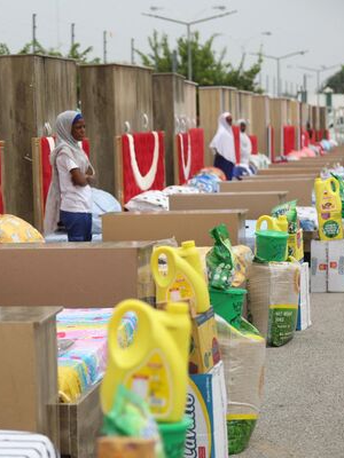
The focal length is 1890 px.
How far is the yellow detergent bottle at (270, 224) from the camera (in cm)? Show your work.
Edges: (256, 223), (288, 224)
True size ~ 22.6 cm
Apparent size = sqrt((288 - 256)**2 + (224 - 223)**2) = 32 px
Distance = focal length * true size / apparent size = 1890 * 22.6 / 32 = 1334.8 cm
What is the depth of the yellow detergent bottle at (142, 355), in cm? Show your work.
Edges: (171, 303), (171, 422)
True size ~ 32.3 cm
Apparent size = 422 - 303 = 119 px
Distance = focal length * true size / apparent size = 1890 * 32.3 / 119 = 513.0 cm
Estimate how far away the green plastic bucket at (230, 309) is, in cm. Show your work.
Edges: (236, 287), (236, 328)
True size ~ 22.0 cm
Apparent size = 328 - 287 = 41 px
Distance = focal length * true size / apparent size = 1890 * 22.0 / 41 = 1014.1 cm
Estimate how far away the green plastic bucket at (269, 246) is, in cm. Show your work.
Edges: (255, 246), (287, 246)
True size ~ 21.9 cm
Apparent size = 287 - 255 = 32 px
Distance = focal length * true size / apparent size = 1890 * 21.9 / 32 = 1293.5 cm
